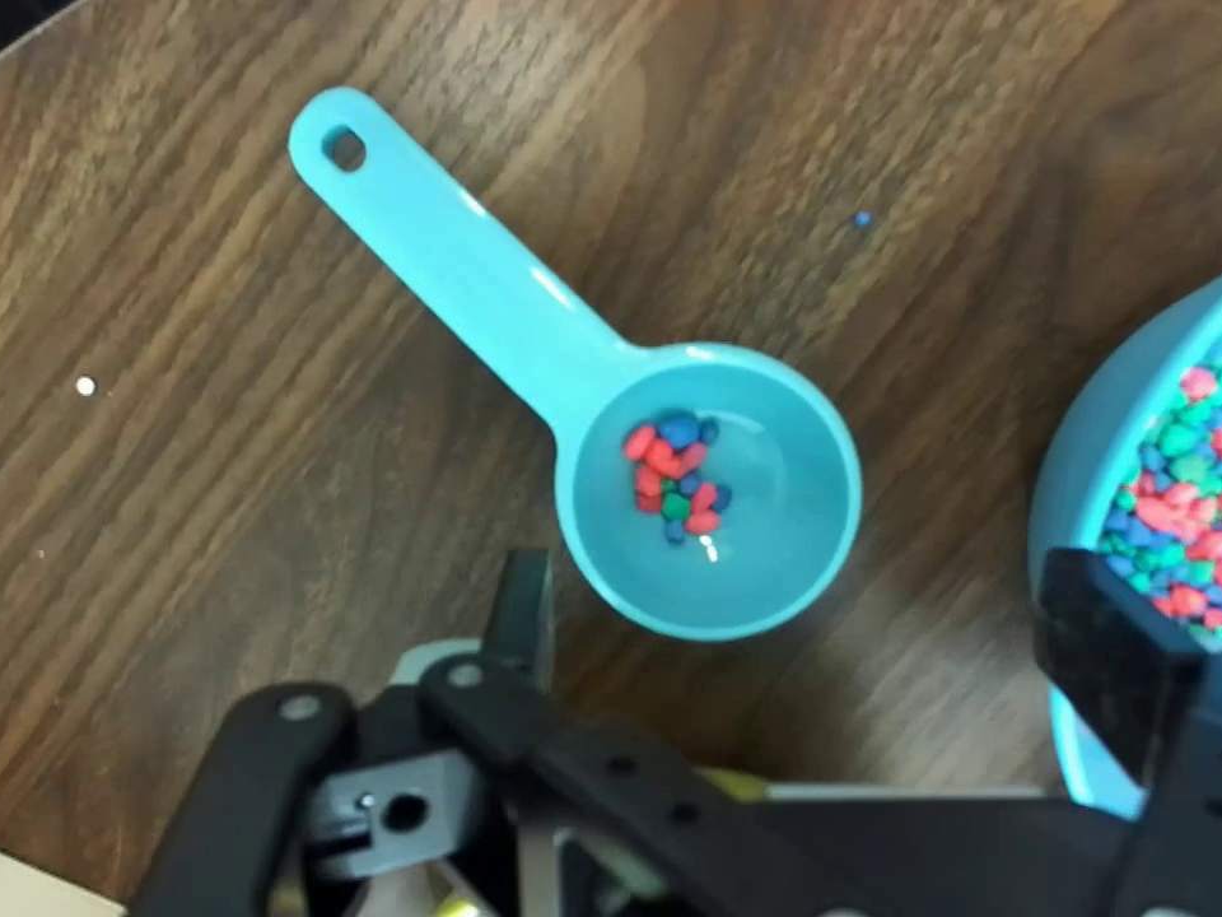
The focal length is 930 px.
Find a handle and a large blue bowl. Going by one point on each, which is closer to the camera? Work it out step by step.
Handle: pixel (521, 320), depth: about 20.4 cm
Large blue bowl: pixel (1069, 501), depth: about 18.3 cm
Comparison: 18.3 < 20.4
Closer: large blue bowl
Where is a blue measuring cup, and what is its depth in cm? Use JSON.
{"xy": [718, 587], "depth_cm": 21.3}
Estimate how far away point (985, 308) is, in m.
0.222
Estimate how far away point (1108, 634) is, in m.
0.140
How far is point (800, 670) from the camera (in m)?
0.246
